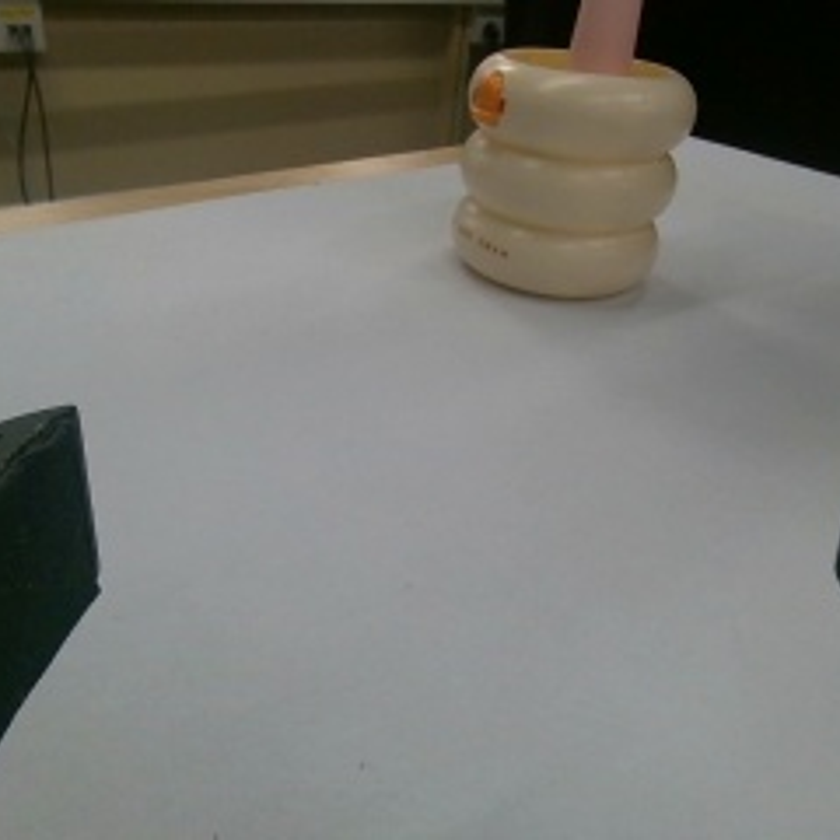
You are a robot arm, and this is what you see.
Question: How far does the holder @ x=568, y=173 lie from the point of view of this shot? In cm, please.
Answer: 33.0

Question: Please work out how wide the holder @ x=568, y=173 is. In cm, please.
Answer: 9.7

